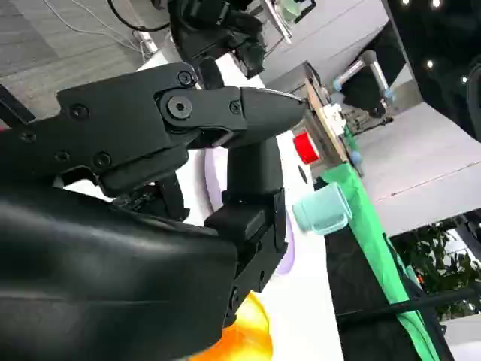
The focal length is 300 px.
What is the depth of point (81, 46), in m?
1.38
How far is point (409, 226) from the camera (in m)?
2.63
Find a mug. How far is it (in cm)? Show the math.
Location: (323, 212)
Edges: (298, 224), (346, 200)
Size in pixels = √((346 - 298)² + (224 - 200)²) = 54 px
True size ≈ 9.9 cm
Distance = focal length × true size / size in pixels = 300 × 9.9 / 54 = 55.0 cm
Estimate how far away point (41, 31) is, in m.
1.23
